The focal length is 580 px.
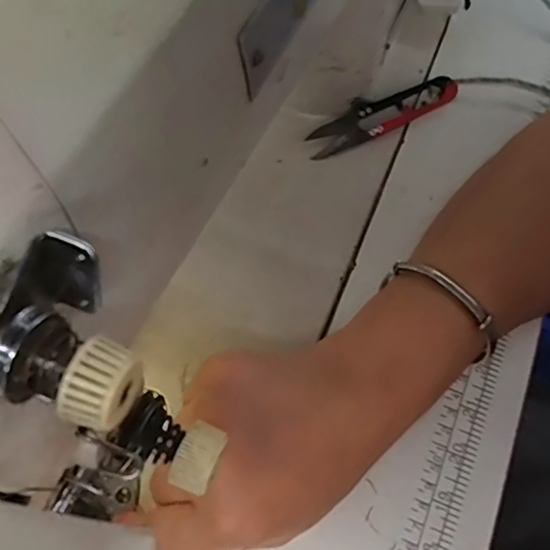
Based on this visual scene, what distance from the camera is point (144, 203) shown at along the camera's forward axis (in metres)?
0.134

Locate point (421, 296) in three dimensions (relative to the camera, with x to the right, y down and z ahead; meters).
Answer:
(0.068, 0.010, 0.270)

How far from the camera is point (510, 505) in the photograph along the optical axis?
45.3 cm

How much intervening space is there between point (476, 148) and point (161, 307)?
22.3cm

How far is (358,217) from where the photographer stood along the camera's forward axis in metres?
0.346

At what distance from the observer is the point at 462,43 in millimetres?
409

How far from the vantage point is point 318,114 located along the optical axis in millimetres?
376

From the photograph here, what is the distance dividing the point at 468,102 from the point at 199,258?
206 millimetres

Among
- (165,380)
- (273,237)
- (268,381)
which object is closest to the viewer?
(268,381)

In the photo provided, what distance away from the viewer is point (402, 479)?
292 millimetres

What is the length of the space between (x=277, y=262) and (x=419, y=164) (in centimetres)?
11.0

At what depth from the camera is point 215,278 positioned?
334mm

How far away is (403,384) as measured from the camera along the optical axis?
257 millimetres

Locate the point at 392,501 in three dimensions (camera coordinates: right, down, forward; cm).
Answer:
(5.9, 11.3, 28.8)

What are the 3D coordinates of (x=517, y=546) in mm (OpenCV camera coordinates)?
(184, 206, 437)

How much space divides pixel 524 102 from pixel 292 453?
0.286m

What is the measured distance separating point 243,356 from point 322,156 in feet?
0.536

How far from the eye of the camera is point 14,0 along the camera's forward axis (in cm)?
11.1

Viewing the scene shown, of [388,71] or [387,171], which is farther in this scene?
[388,71]

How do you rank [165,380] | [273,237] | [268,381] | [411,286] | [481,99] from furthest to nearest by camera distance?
1. [481,99]
2. [273,237]
3. [165,380]
4. [411,286]
5. [268,381]

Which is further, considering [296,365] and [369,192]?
[369,192]

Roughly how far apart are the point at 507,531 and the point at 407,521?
0.209 meters

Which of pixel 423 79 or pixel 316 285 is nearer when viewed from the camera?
pixel 316 285
